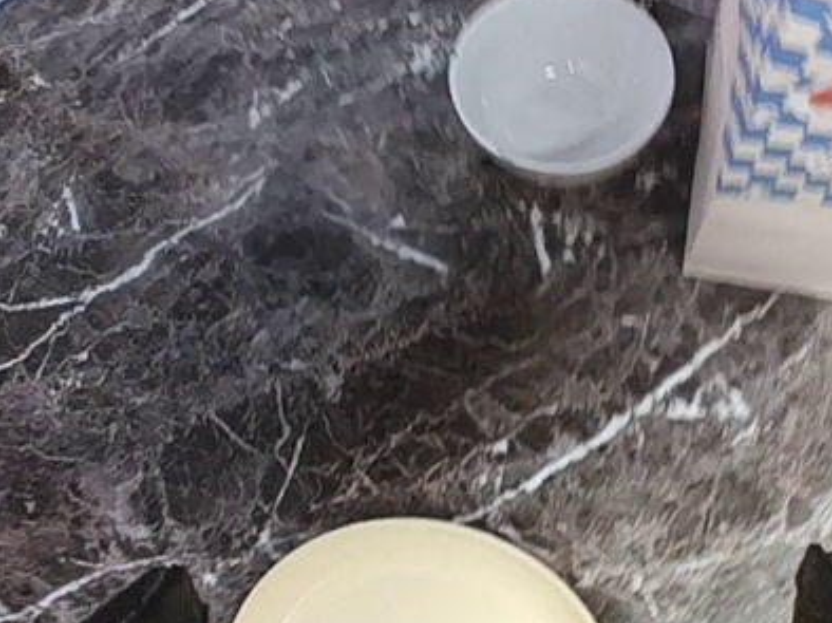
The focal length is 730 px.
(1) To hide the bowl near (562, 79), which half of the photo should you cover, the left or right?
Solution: Right
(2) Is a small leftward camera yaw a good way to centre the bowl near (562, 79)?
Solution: No
